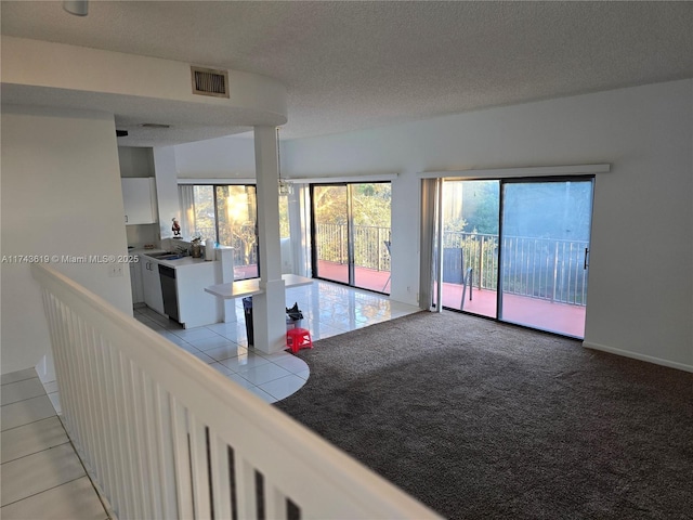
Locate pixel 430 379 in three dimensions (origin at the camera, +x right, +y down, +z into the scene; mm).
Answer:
(796, 1136, 4332)

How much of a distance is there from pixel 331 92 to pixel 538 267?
3.26m

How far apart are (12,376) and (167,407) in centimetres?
306

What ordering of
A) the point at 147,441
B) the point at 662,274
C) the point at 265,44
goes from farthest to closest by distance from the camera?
1. the point at 662,274
2. the point at 265,44
3. the point at 147,441

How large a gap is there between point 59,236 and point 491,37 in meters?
3.59

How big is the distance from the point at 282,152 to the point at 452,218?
13.2ft

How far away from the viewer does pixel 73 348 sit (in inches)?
86.7

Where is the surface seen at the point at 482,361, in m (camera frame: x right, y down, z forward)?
(1.42, 1.06, 4.77)

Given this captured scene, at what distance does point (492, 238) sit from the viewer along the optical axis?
20.2 feet

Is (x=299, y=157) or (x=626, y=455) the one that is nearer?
(x=626, y=455)

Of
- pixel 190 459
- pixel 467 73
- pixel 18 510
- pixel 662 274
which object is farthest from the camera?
pixel 662 274

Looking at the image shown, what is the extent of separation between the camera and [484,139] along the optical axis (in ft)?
19.0

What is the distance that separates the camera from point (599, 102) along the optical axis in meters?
4.74

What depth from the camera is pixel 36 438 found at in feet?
8.53

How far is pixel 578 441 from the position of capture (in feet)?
10.7

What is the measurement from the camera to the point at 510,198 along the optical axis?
5750 millimetres

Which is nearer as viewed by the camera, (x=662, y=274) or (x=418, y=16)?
(x=418, y=16)

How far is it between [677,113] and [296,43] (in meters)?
3.65

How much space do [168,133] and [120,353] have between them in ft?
14.8

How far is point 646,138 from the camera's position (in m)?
4.46

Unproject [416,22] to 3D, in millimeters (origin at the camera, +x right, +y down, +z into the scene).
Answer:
(396, -1347, 2586)

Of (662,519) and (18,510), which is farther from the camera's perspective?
(662,519)

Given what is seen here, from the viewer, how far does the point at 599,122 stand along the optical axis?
477 centimetres
